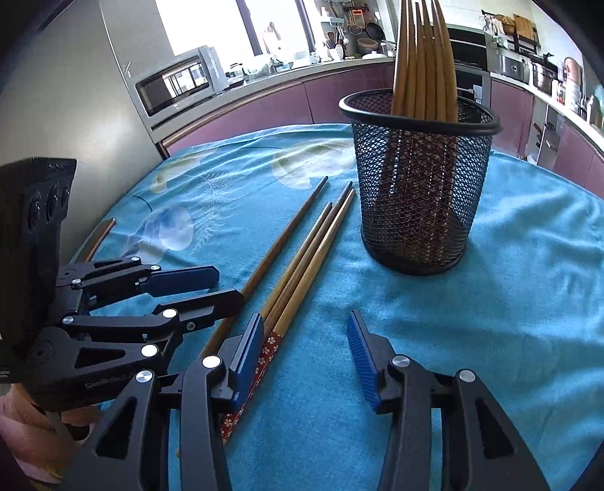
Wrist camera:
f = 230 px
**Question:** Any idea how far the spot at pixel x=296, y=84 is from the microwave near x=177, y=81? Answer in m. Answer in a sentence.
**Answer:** The distance separating the spot at pixel x=296, y=84 and the microwave near x=177, y=81 is roughly 0.536 m.

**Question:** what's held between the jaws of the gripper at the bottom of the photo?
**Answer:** nothing, it's open

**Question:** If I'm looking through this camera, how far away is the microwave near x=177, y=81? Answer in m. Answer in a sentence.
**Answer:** The camera sees the microwave near x=177, y=81 at a depth of 0.597 m.

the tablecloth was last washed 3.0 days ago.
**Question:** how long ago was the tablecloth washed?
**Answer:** 3.0 days ago

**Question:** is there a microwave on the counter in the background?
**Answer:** yes, there is

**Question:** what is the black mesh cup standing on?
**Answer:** the black mesh cup is standing on the blue tablecloth.

